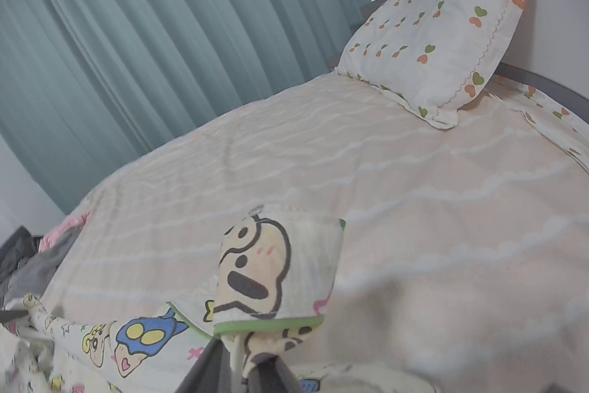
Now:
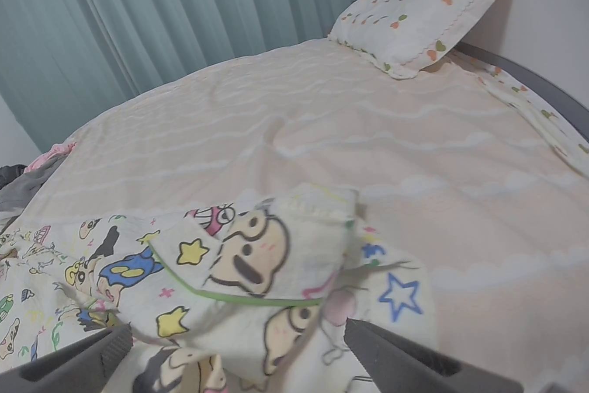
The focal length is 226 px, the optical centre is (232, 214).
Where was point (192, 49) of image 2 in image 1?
[197, 99]
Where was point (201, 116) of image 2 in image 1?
[219, 197]
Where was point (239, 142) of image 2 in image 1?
hidden
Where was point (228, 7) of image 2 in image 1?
[228, 52]
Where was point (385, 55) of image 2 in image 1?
[419, 98]
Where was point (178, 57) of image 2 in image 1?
[184, 107]
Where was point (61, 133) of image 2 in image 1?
[77, 189]
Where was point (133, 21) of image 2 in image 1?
[135, 76]
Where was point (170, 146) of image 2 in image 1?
[189, 247]
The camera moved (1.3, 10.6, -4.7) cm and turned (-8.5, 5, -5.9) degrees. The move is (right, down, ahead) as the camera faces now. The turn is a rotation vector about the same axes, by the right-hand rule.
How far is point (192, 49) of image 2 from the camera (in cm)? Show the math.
Same point in image 1: (197, 99)
Lens distortion: too large to triangulate
Depth by eye ≈ 125.0 cm
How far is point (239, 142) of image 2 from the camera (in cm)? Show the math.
Same point in image 1: hidden, so can't triangulate
Depth by eye ≈ 28.8 cm
